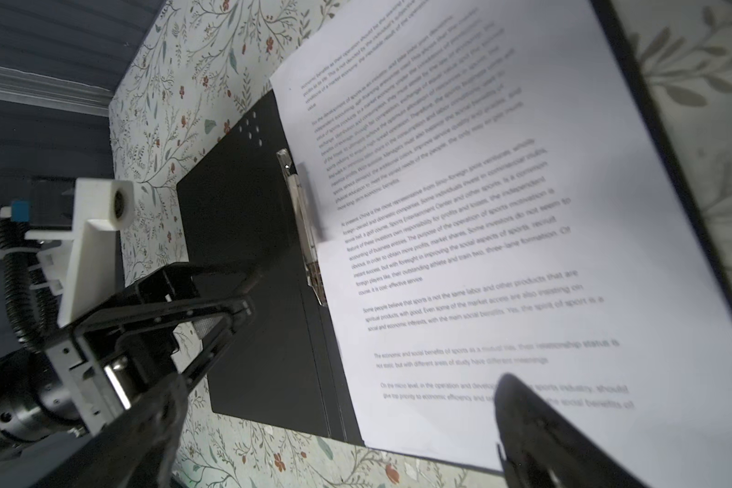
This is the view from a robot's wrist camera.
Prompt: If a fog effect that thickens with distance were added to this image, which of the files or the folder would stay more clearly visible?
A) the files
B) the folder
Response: A)

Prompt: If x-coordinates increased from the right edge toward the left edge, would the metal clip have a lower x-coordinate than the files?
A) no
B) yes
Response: A)

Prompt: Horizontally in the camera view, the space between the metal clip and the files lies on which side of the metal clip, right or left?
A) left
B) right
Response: B)

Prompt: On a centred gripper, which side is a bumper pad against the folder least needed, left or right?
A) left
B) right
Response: B)

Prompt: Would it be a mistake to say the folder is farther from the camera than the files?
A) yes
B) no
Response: B)

